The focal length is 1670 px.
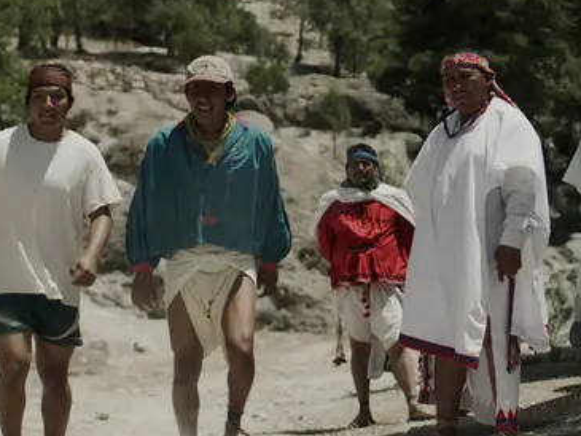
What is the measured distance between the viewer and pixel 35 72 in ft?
25.0

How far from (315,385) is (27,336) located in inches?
242

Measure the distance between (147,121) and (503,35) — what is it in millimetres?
11280

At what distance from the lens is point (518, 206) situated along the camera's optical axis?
24.2 ft

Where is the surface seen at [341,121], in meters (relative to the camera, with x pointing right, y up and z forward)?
(1.36, 2.57, 44.96)

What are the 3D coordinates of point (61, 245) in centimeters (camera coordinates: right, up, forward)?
(-103, -13, 749)

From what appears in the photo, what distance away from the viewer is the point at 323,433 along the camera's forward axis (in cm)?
1020

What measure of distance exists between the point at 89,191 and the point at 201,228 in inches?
21.4

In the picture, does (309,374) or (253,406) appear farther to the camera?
(309,374)

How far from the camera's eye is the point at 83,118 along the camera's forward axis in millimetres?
37414

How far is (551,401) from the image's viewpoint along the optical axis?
10.2 metres

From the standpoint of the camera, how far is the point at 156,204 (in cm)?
779

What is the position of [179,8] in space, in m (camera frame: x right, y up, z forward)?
(-3.72, 6.95, 55.77)

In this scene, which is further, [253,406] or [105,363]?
[105,363]

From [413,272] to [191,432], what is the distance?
127cm

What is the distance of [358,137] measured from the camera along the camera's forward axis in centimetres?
4389

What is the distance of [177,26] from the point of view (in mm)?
55964

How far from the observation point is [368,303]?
416 inches

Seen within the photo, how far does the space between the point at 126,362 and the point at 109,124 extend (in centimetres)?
2132

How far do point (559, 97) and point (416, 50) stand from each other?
13.0 ft
